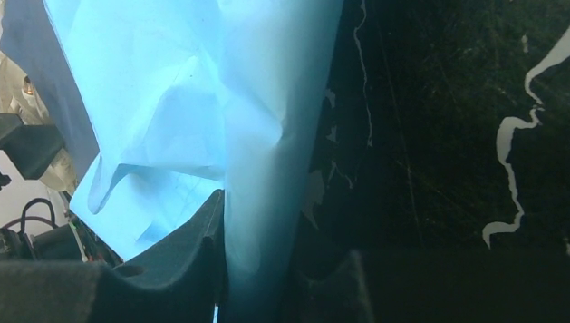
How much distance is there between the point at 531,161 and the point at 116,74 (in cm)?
14.7

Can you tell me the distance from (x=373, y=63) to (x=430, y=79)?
0.051 feet

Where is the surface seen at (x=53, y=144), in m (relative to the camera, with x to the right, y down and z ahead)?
(-0.252, -0.018, 0.405)

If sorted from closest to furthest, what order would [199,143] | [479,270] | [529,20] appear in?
[479,270] < [529,20] < [199,143]

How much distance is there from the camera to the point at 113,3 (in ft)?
0.487

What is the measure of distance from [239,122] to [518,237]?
6.5 cm

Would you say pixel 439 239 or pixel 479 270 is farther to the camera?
pixel 439 239

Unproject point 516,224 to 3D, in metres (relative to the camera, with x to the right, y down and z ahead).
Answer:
(0.049, 0.013, 0.088)

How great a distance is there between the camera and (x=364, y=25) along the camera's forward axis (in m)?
0.099

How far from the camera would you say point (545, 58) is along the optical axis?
74 mm

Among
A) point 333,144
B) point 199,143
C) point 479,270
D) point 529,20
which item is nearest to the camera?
point 479,270

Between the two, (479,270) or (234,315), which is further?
(234,315)

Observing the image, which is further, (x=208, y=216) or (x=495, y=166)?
(x=208, y=216)

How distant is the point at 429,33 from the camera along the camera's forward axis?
0.289ft

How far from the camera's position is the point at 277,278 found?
95mm

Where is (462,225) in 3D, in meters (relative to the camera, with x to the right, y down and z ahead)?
(0.042, 0.015, 0.098)

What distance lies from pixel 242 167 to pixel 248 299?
1.38 inches

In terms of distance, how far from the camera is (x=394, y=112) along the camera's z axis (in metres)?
0.101

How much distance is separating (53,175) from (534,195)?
1.615 ft

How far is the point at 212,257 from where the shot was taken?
9.8 cm

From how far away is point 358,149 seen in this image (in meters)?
0.115

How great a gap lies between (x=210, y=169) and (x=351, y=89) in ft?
0.210

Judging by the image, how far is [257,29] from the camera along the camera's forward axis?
0.076m
